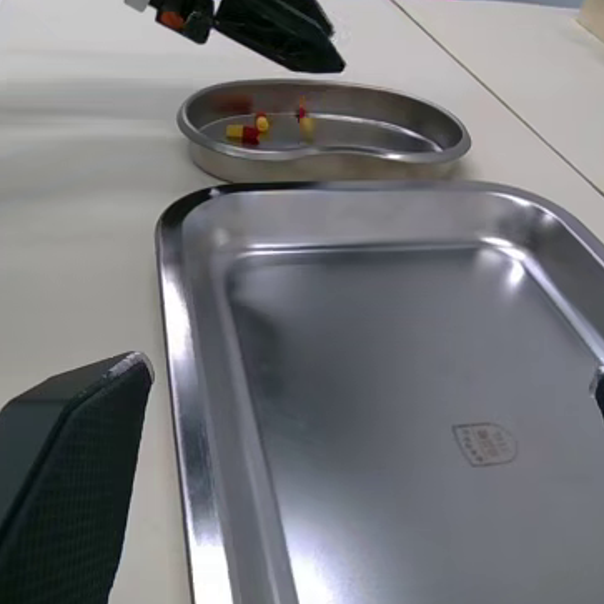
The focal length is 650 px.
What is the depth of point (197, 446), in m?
0.192
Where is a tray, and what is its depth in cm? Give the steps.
Position in the image: (376, 132)
Edges: (182, 130), (465, 130)
Size in pixels = 465 - 182 = 283 px
Real size ≈ 17.4 cm
Depth = focal length * real size / size in pixels = 650 * 17.4 / 283 = 40.0 cm
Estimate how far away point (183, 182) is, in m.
0.356
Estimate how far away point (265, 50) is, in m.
0.353
